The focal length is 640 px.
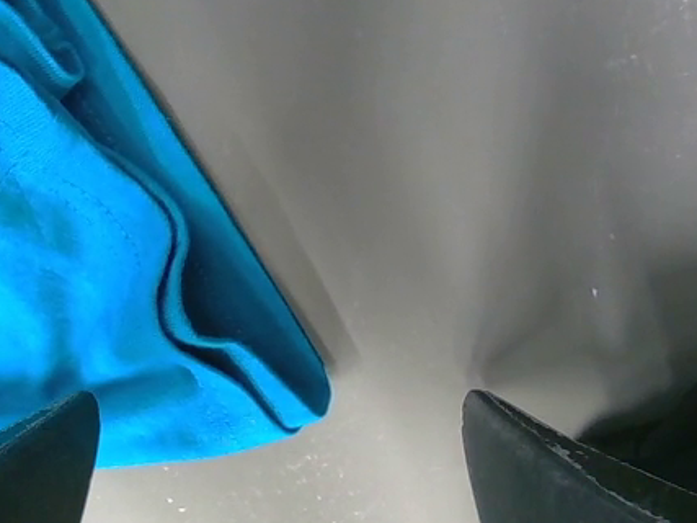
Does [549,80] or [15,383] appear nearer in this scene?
[549,80]

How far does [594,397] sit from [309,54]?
0.102 m

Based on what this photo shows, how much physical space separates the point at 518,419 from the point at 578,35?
70 mm

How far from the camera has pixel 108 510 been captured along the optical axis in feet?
0.675

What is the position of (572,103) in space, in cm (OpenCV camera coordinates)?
(4.1, -2.9, 12.5)

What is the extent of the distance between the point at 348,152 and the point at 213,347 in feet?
0.182

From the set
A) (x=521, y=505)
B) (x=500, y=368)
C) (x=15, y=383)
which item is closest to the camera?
(x=521, y=505)

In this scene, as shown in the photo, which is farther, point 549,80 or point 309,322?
point 309,322

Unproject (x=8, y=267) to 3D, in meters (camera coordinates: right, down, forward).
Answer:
(-0.084, 0.001, 0.152)

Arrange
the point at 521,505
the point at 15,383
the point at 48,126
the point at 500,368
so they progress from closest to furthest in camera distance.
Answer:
the point at 521,505
the point at 48,126
the point at 500,368
the point at 15,383

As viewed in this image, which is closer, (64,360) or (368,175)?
(368,175)

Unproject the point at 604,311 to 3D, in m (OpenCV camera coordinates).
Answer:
(0.056, 0.011, 0.144)

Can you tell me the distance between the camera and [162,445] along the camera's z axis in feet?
0.565

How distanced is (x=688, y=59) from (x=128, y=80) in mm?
106

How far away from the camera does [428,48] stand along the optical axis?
123 millimetres

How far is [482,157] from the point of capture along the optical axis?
0.433 feet

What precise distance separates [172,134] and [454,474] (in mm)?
114

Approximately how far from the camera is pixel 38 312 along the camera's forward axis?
160 mm

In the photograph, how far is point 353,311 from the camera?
0.153 metres

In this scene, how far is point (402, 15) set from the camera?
0.398 feet

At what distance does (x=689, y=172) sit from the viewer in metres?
0.128

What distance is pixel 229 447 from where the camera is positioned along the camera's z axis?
0.552 feet

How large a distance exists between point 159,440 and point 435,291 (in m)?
0.088
